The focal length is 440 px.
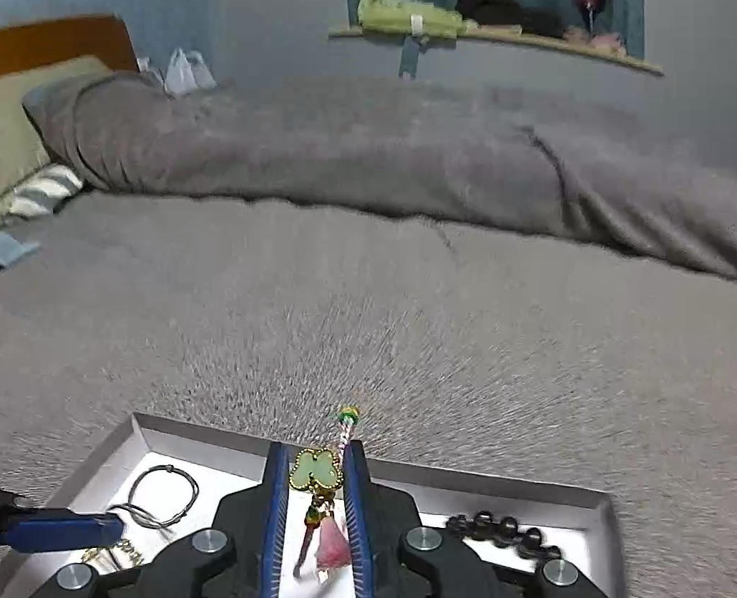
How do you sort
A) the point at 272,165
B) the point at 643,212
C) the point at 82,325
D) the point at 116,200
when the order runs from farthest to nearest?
1. the point at 116,200
2. the point at 272,165
3. the point at 643,212
4. the point at 82,325

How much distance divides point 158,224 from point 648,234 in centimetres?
70.3

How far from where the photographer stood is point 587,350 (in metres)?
0.344

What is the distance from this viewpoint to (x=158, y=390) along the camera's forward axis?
12.09 inches

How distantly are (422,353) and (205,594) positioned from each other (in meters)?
0.298

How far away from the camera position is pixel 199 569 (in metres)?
0.063

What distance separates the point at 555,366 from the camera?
330 mm

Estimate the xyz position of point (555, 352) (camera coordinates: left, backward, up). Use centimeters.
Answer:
(-15.8, -34.5, -4.0)

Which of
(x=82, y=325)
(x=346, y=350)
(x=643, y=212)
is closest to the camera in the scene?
(x=346, y=350)

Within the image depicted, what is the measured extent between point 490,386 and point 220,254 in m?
0.357

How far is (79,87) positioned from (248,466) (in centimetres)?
104.0

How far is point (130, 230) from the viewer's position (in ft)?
1.989

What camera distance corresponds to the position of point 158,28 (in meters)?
1.538

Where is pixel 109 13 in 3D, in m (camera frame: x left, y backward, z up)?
(0.926, -1.216, 1.151)

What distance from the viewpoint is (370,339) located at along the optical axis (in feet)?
1.196

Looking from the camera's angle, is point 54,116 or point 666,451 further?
point 54,116

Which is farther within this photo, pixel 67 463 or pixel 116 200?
pixel 116 200

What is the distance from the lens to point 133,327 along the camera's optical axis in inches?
15.20

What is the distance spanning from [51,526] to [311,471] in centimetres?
11.6

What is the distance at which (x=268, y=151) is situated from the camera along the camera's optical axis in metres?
0.671

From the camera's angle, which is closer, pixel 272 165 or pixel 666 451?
pixel 666 451

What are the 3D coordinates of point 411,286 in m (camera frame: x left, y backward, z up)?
(-0.042, -0.439, 0.013)

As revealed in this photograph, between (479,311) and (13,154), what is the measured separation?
1034 mm
